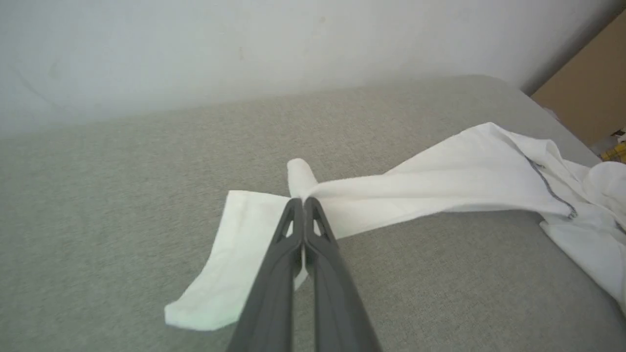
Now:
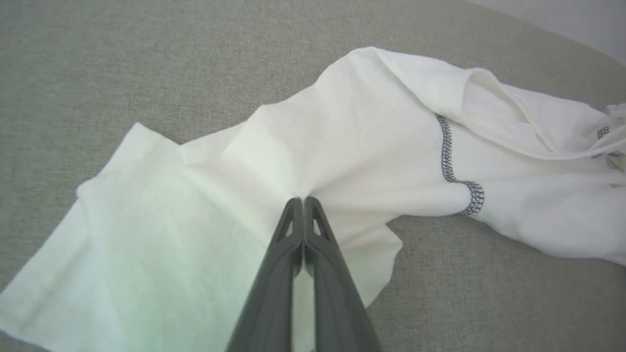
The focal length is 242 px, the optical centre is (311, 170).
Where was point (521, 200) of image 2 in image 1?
out of view
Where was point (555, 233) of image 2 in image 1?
out of view
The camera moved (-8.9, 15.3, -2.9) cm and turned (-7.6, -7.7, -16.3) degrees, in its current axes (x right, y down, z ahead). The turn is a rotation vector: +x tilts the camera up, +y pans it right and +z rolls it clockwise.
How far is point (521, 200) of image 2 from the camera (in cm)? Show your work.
Match in image 1: out of view, so can't triangulate
Depth by eye: about 14.5 cm
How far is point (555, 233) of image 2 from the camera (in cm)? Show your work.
Match in image 1: out of view, so can't triangulate
Depth by eye: about 14.7 cm
